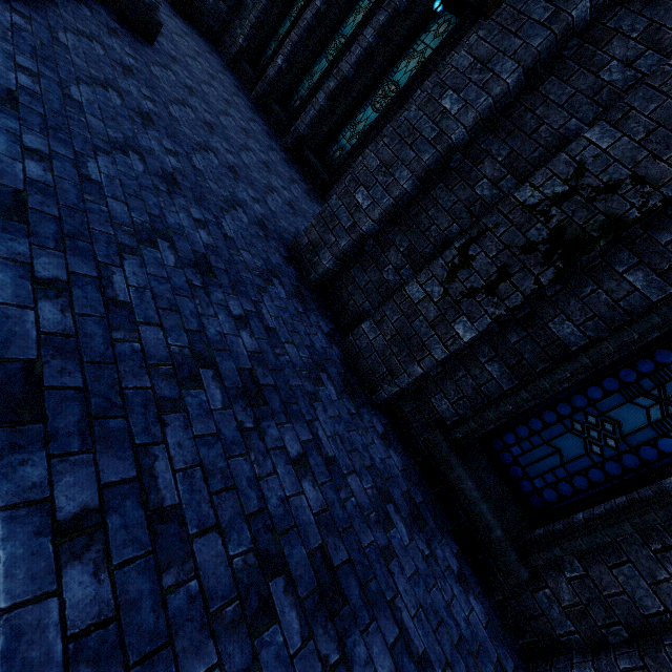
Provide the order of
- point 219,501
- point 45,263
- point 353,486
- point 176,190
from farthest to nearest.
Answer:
point 176,190
point 353,486
point 45,263
point 219,501

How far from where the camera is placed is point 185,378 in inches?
96.2

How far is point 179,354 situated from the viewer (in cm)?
254

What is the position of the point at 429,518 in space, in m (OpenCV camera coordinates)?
(1.00, 1.93, 3.57)

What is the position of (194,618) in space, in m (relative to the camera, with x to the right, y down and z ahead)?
(-0.68, 1.36, 1.61)

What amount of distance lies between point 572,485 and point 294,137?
11004mm

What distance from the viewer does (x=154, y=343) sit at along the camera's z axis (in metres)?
2.44

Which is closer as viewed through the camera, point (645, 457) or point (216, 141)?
point (645, 457)

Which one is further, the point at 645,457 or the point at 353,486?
the point at 645,457

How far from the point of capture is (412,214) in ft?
14.8

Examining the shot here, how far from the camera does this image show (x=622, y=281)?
317cm

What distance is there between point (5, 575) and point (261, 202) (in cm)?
577

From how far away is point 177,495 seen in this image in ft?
6.26

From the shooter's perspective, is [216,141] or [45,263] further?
[216,141]

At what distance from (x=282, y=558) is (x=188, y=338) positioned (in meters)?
1.73

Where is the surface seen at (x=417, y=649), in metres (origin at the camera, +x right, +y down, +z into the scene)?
(0.58, 2.25, 2.41)

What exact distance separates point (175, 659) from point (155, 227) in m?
3.29

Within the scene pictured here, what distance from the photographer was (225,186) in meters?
5.25

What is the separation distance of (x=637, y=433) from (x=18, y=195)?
5.68 metres

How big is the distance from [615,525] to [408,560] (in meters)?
1.75

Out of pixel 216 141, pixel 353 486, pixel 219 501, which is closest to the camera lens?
pixel 219 501

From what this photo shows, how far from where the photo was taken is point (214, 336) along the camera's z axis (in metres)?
2.94

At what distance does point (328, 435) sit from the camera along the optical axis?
10.5 feet
